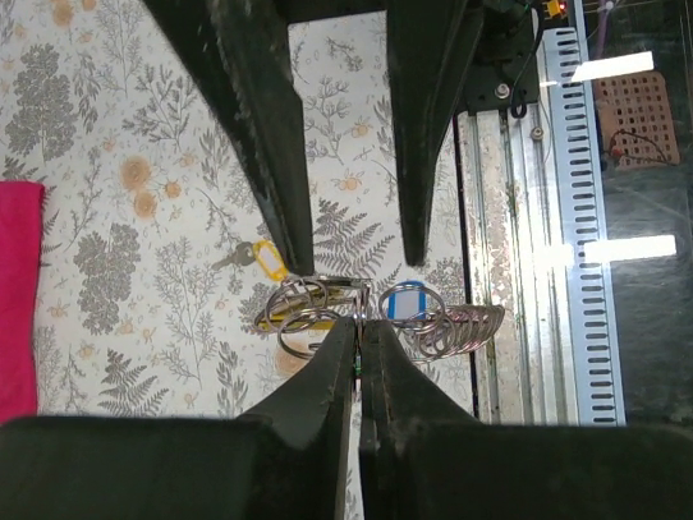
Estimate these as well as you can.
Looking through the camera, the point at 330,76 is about 538 millimeters away.
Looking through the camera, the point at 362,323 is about 134 millimeters away.
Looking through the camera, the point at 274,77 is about 126 millimeters away.
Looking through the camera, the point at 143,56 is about 601 millimeters away.
